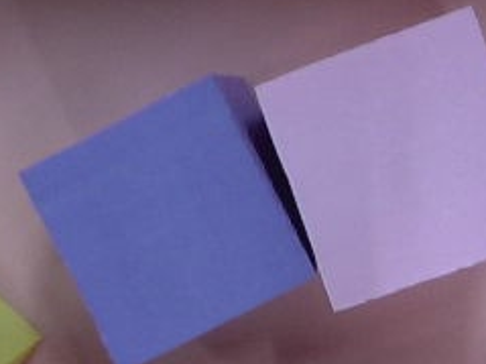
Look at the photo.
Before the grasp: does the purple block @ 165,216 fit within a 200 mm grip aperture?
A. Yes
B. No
A
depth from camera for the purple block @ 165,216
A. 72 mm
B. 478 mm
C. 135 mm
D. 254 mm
D
